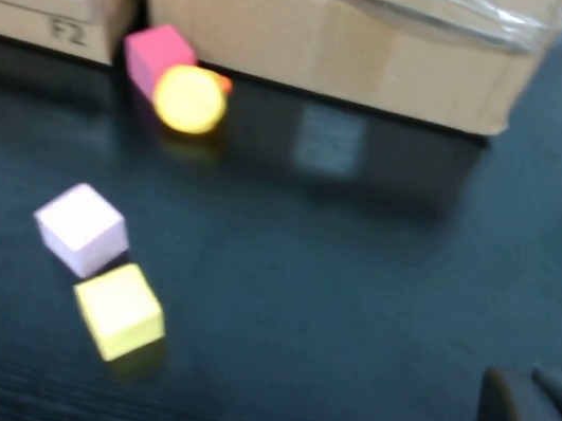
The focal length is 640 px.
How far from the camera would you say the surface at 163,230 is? It's about 0.421 metres away.
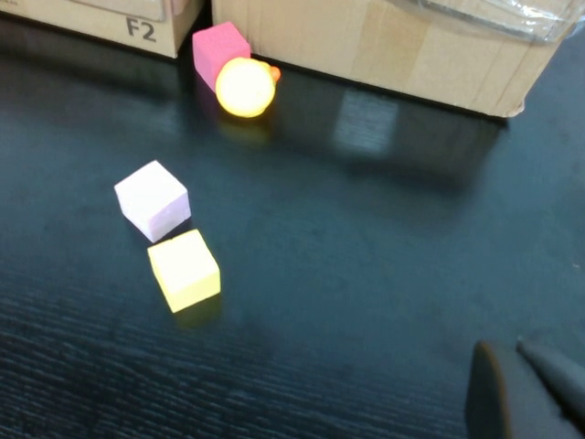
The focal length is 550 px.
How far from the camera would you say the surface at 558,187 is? It's about 0.466 metres away.
